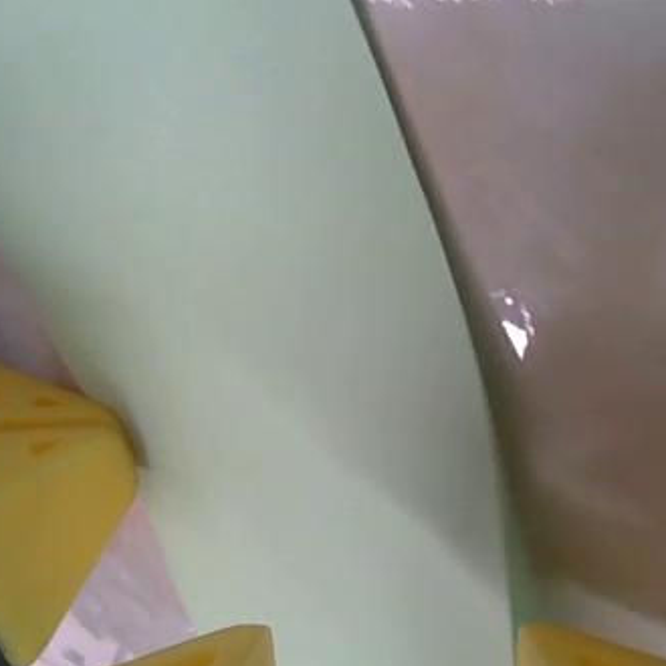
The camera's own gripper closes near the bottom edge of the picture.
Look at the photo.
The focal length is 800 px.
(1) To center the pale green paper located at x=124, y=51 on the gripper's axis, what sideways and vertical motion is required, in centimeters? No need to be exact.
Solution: 4 centimeters to the left; 6 centimeters up
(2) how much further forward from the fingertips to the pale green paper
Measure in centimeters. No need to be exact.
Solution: ~4 centimeters
